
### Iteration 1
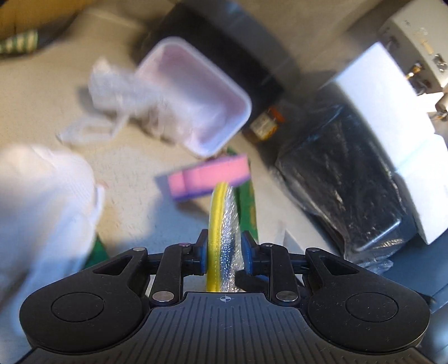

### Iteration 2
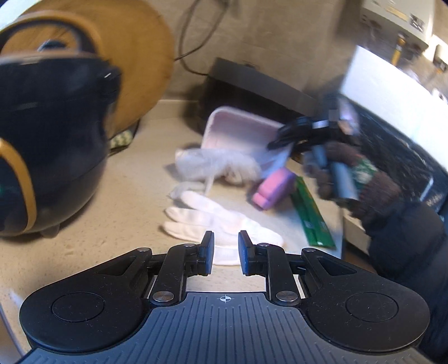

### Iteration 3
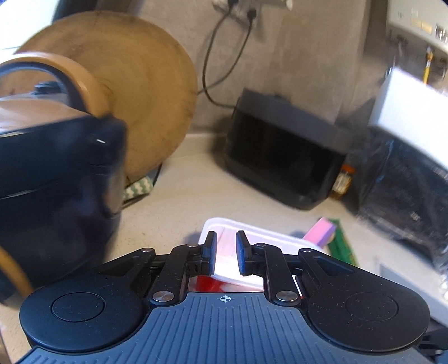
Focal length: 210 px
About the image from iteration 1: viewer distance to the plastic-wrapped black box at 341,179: 17.7 in
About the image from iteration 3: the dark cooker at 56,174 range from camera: 3.6 in
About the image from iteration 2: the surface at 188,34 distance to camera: 19.6 in
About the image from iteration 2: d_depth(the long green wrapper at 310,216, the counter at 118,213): 6.2 in
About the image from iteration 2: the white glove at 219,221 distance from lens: 11.0 in
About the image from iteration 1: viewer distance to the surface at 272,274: 2.9 in
